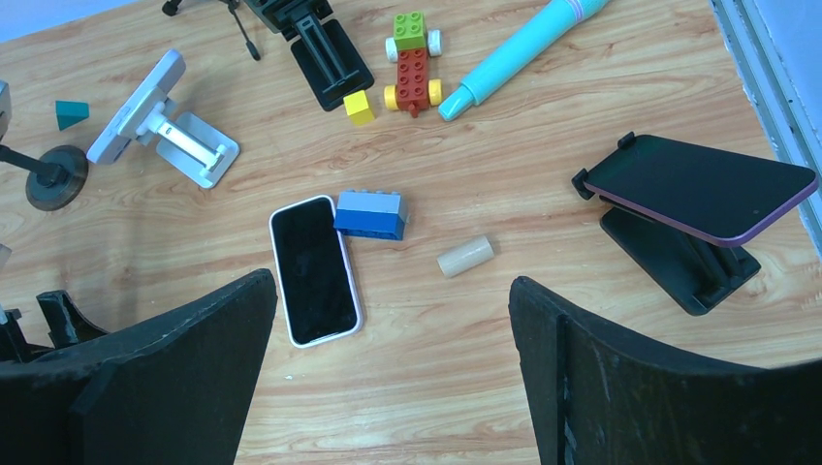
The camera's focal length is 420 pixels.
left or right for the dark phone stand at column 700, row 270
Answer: right
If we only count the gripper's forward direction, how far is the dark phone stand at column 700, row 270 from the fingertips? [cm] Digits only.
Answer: 11.7
